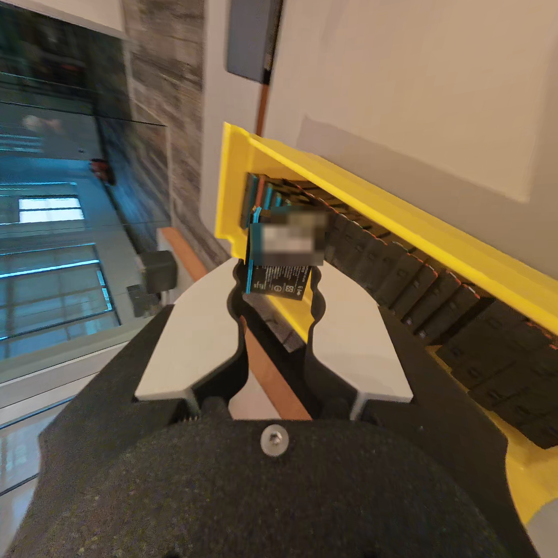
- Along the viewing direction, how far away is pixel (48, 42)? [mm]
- Approx. 3125 millimeters.
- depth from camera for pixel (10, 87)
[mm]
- Approx. 3409 millimeters.
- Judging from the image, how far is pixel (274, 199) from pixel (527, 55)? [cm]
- Approx. 16.8 centimeters.
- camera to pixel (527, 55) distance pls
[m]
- Approx. 0.129 meters.
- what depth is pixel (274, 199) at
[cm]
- Approx. 20.1 centimeters.
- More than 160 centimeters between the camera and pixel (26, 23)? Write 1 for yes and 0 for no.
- 1
